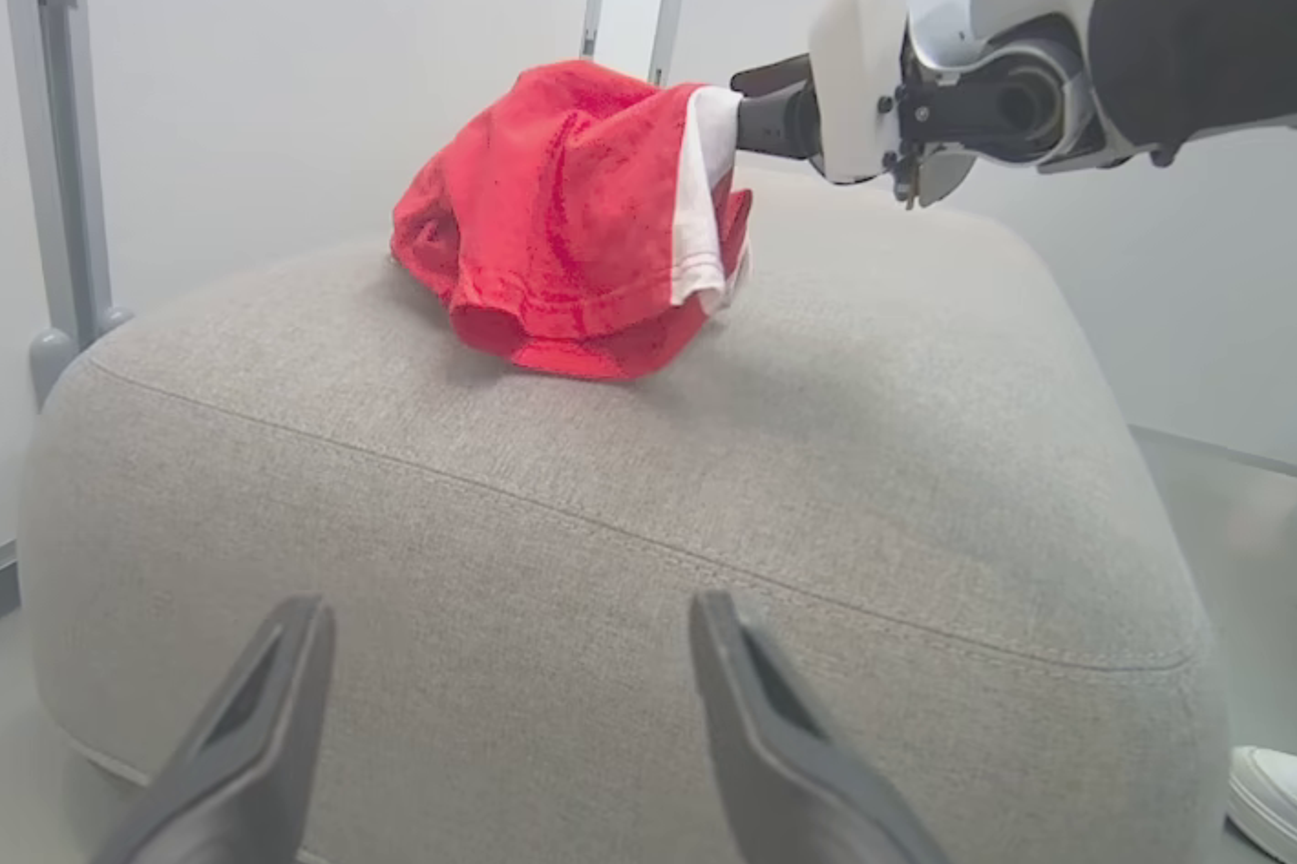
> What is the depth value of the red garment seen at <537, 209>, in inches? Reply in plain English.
16.0 inches or so.
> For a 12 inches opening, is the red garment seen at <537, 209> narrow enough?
Yes.
